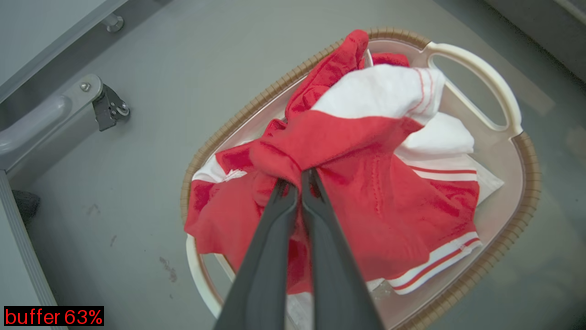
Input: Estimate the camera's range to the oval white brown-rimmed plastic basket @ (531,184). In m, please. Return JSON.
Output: {"estimate_m": 0.18}
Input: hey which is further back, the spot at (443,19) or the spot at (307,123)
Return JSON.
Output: {"estimate": "spot at (443,19)"}
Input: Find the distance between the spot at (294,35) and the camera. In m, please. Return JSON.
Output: {"estimate_m": 0.40}
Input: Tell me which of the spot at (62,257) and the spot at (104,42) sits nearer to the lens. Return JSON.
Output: {"estimate": "spot at (62,257)"}
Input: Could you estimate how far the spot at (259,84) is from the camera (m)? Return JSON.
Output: {"estimate_m": 0.39}
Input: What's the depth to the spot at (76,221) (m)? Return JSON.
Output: {"estimate_m": 0.37}
